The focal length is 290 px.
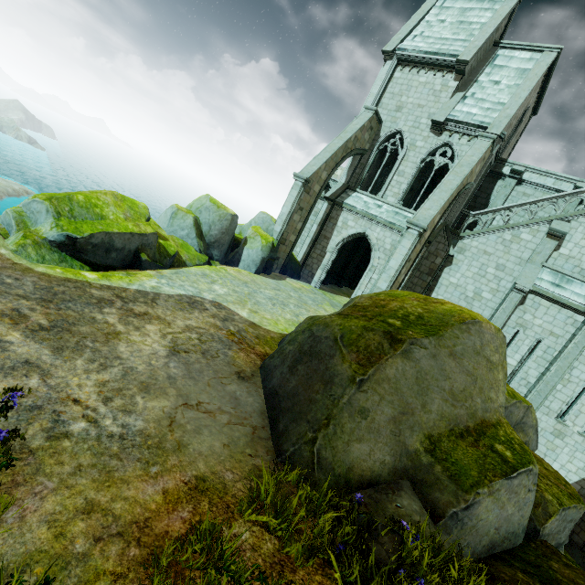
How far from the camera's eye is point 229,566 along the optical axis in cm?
268

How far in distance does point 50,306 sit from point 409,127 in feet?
67.8

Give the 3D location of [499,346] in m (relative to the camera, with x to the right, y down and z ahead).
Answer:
(4.69, 1.23, 6.62)

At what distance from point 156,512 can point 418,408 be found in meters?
4.37

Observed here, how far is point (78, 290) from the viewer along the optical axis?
247 inches

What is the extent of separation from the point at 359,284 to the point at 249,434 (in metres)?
15.2

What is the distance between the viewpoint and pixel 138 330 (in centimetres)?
595

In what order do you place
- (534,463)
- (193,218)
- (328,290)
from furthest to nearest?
1. (328,290)
2. (193,218)
3. (534,463)

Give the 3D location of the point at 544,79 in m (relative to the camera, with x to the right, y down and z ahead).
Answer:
(15.83, -13.42, 18.39)

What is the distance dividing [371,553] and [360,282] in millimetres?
16612

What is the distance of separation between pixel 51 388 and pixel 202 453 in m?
2.15

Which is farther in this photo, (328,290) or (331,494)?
(328,290)

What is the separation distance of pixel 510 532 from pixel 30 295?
9.60 metres

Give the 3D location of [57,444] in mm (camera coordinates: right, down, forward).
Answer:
(-2576, 1666, 3201)

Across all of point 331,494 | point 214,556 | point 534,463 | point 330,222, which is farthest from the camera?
point 330,222

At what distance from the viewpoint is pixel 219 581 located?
2572 mm

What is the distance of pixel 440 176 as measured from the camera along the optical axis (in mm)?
24047

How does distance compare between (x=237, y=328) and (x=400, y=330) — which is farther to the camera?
(x=237, y=328)

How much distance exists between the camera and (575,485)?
44.5ft

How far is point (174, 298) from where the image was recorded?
812 cm

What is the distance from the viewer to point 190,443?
404 cm

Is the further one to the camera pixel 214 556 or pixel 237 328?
pixel 237 328

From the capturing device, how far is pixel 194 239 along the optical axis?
12.9 meters
